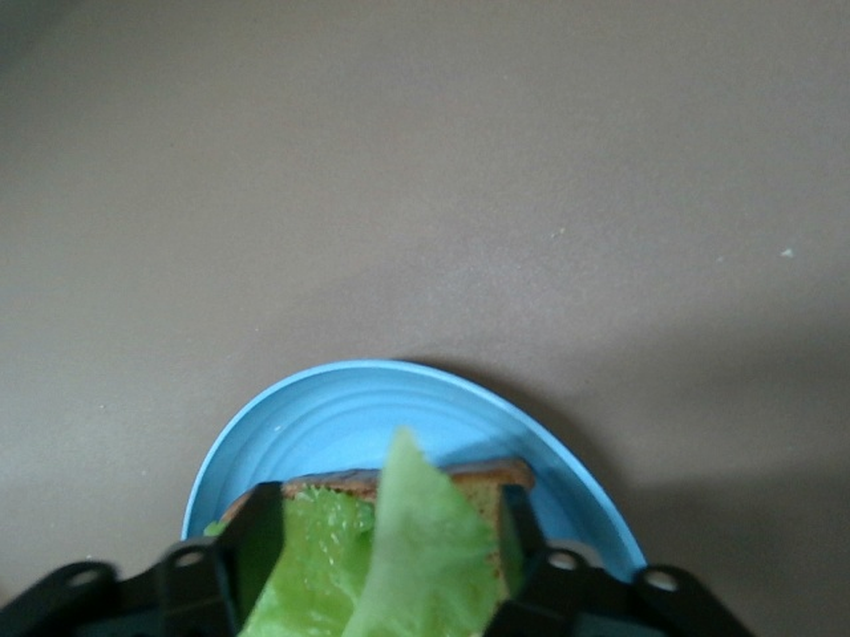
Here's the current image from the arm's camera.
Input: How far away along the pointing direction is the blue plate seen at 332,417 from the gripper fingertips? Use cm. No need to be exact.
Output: 5 cm
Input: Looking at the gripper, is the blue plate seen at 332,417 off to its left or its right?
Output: left
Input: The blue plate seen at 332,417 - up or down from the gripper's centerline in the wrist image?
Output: up
